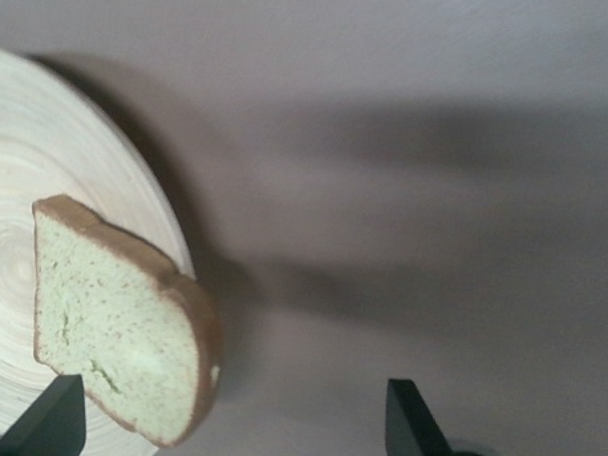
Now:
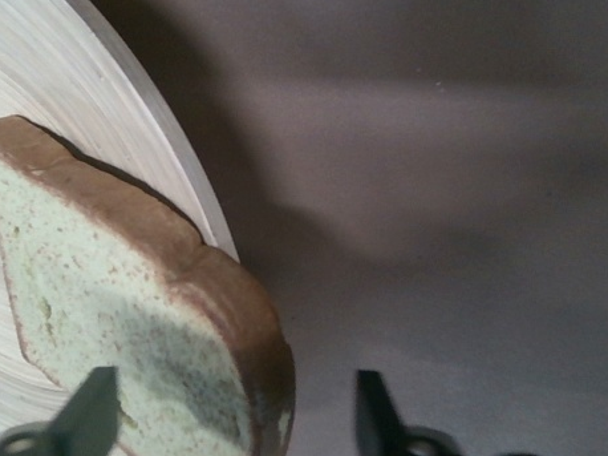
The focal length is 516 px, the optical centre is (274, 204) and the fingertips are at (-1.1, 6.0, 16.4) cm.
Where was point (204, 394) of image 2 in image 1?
[173, 355]
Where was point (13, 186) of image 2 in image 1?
[62, 237]
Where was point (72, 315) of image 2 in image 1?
[87, 319]
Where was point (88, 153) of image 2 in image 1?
[109, 220]
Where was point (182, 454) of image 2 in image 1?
[152, 402]
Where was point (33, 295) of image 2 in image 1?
[57, 309]
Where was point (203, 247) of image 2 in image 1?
[178, 274]
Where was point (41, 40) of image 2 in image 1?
[94, 156]
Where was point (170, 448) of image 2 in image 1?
[144, 401]
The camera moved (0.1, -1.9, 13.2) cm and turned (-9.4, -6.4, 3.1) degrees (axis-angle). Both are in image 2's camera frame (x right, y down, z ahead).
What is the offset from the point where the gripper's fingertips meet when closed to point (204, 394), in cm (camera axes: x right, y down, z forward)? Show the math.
Match in image 1: (173, 355)
Lens distortion: small
Corrected for the turn = (173, 355) rotated by (9.4, 6.4, -3.1) degrees = (240, 268)
Disparity in y = 268 - 394 = -126 px
Pixels from centre = 268 - 204 = 64 px
Depth = (focal length * move down - pixels from centre * move ahead) / disparity = (516 * (-1.9) - 64 * 13.2) / (-126) = (-980.4 - 844.8) / (-126) = -1825.2 / (-126) = 14.5 cm
Right of the camera = (x - centre x) * depth / focal length = (204 - 274) * 14.5 / 516 = -2.0 cm
Down from the camera = (y - centre y) * depth / focal length = (394 - 204) * 14.5 / 516 = 5.3 cm
Offset = (right, down, depth) - fingertips = (-2.0, 5.3, 14.5) - (-1.1, 6.0, 16.4) = (-0.9, -0.7, -1.9) cm
If I closed now, would that point be between the fingertips? yes
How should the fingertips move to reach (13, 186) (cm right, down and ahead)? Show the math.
Match in image 1: (62, 237)
Lens distortion: small
Corrected for the turn = (62, 237) rotated by (9.4, 6.4, -3.1) degrees = (126, 162)
Disparity in x = 126 - 13 = 113 px
Pixels from centre = 126 - 274 = -148 px
Depth = (focal length * move right - pixels from centre * move ahead) / disparity = (516 * 0.1 - (-148) * 13.2) / 113 = (51.6 - (-1953.6)) / 113 = 2005.2 / 113 = 17.7 cm
Right of the camera = (x - centre x) * depth / focal length = (13 - 274) * 17.7 / 516 = -9.0 cm
Down from the camera = (y - centre y) * depth / focal length = (186 - 204) * 17.7 / 516 = -0.6 cm
Offset = (right, down, depth) - fingertips = (-9.0, -0.6, 17.7) - (-1.1, 6.0, 16.4) = (-7.9, -6.6, 1.3) cm
If I closed now, would that point be between the fingertips? no
